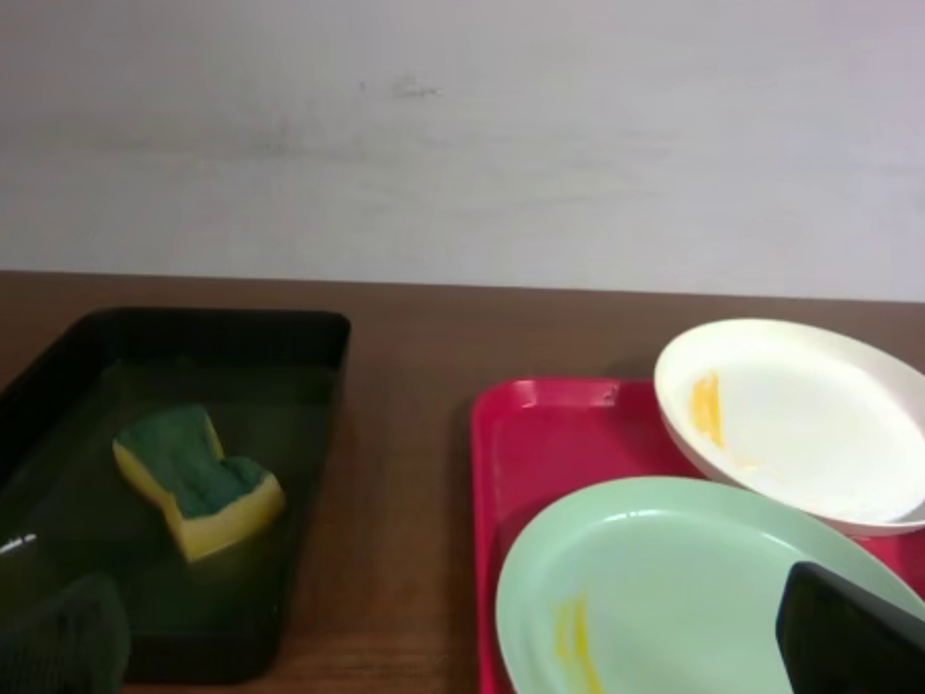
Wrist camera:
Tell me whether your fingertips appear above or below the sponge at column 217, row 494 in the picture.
In the picture, the fingertips are below the sponge at column 217, row 494.
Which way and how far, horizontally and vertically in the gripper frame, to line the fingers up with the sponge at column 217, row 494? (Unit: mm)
Move the gripper 118 mm to the left and 127 mm down.
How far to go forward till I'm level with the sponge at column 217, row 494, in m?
Around 0.196 m forward.
